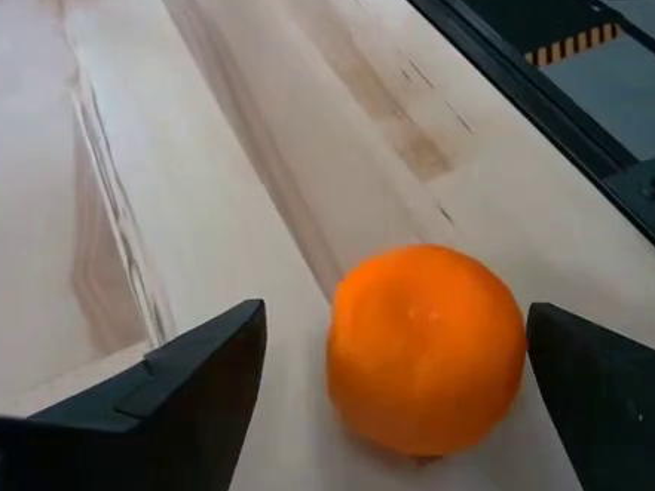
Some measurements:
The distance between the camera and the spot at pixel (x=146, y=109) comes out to 16 cm.
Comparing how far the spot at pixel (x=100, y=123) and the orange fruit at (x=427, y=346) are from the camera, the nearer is the orange fruit at (x=427, y=346).
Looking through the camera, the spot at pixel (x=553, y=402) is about 9 cm away.
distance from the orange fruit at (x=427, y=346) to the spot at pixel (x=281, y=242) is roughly 6 cm
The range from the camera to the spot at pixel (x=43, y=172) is 15 cm.
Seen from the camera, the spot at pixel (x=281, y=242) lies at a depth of 13 cm.
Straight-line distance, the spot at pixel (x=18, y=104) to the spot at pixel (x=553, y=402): 18 cm.
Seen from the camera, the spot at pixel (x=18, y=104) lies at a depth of 17 cm.
